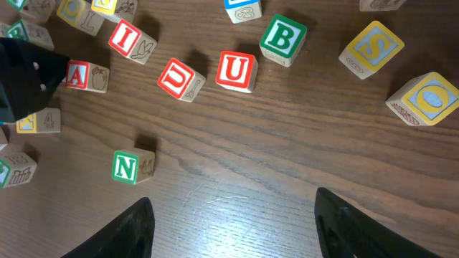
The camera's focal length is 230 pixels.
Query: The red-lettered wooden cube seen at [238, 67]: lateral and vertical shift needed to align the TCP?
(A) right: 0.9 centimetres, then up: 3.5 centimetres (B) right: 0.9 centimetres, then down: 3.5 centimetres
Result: A
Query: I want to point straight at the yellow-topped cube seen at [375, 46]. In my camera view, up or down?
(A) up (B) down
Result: A
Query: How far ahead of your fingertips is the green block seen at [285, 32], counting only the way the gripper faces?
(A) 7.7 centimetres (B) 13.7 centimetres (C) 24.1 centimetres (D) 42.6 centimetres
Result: B
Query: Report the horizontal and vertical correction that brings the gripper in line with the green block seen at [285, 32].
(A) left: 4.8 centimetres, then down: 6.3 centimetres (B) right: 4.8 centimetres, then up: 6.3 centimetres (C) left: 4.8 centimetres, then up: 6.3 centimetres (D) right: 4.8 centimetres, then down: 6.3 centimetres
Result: B
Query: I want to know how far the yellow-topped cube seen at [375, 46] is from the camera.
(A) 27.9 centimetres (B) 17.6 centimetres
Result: B
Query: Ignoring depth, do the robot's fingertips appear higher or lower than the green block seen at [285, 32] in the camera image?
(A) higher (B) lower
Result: B
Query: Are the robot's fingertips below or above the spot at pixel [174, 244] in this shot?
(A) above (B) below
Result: A
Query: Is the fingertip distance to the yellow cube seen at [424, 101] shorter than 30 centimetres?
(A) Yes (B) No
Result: A
